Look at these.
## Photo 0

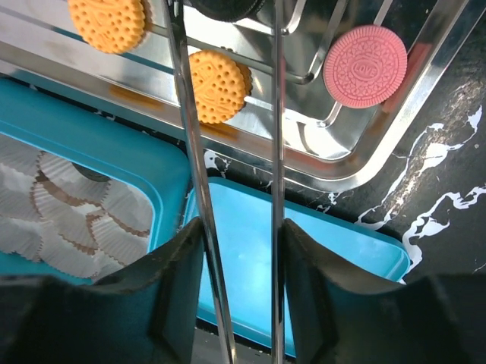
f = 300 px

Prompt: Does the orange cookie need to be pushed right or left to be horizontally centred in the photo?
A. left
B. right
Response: B

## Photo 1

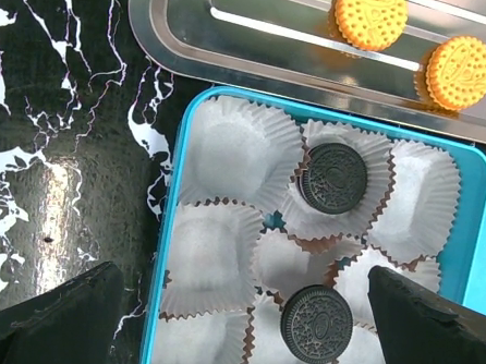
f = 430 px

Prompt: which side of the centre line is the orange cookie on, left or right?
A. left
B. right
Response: B

